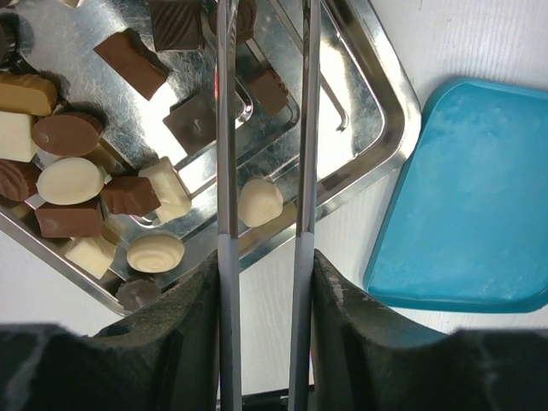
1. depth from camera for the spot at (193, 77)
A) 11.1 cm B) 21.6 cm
B
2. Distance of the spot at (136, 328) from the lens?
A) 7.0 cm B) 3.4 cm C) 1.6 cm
A
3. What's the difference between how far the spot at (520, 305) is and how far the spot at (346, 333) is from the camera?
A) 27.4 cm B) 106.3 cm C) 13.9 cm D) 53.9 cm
A
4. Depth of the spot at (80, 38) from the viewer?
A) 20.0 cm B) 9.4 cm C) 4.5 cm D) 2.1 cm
A
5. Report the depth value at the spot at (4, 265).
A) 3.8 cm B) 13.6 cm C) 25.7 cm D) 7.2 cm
C
